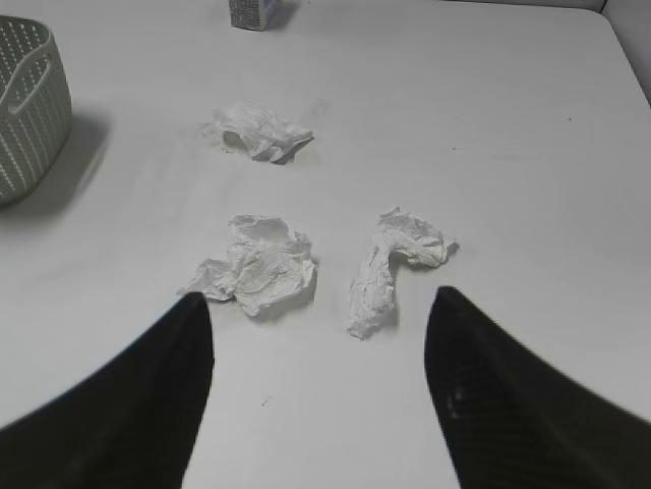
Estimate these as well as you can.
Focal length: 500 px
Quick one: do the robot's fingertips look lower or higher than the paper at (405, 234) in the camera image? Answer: Lower.
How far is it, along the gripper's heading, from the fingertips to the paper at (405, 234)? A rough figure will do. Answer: 0.27 m.
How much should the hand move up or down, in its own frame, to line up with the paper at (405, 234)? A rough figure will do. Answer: Down by 0.10 m.
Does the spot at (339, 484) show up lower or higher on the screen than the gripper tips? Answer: Lower.
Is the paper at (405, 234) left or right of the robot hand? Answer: Right.
